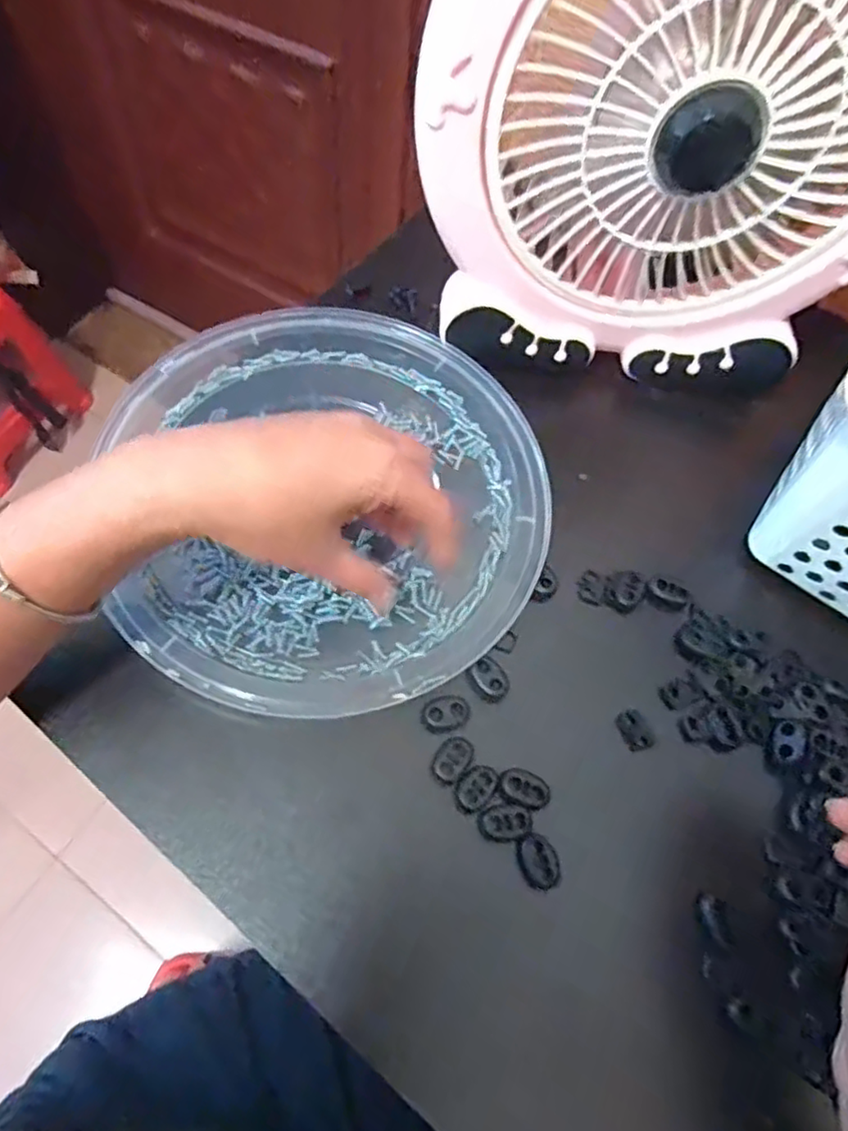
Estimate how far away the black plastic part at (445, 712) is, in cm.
30.9
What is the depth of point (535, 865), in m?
0.278
